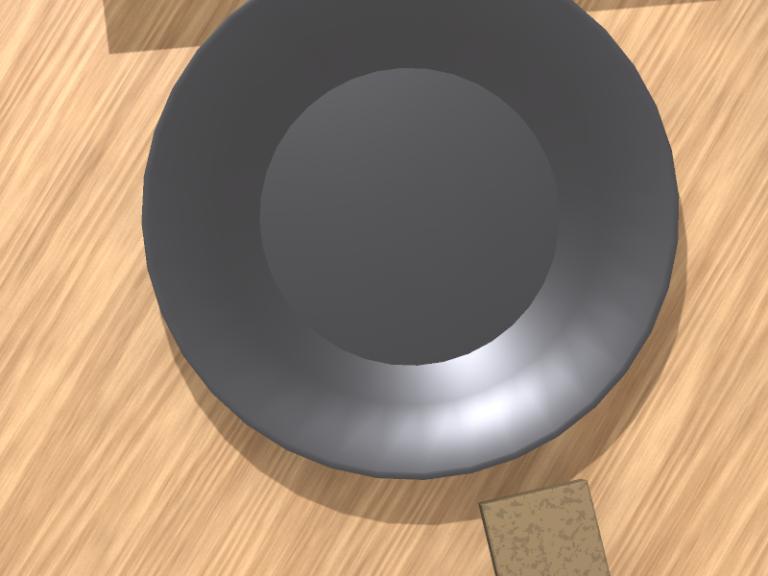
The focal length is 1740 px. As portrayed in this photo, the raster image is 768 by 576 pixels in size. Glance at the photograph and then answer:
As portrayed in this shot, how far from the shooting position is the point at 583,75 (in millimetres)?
728

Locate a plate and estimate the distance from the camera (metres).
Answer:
(410, 226), 0.735 metres

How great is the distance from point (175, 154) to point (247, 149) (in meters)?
0.032

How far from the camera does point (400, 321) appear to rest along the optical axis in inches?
28.81

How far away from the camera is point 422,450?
2.336 ft

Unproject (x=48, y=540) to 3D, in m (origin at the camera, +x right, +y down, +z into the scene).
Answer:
(-0.140, 0.105, 0.728)

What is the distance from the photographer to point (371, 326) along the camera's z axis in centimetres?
73.2

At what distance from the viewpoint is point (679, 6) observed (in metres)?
0.748

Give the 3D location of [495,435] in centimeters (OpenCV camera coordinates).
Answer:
(4.6, 6.0, 71.2)

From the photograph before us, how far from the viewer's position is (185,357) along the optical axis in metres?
0.711

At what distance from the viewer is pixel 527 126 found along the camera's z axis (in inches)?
29.09

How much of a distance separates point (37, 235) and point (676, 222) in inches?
10.55

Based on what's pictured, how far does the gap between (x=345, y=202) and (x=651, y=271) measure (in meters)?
0.131

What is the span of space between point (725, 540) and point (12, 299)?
31.6cm

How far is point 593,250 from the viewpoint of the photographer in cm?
72.9
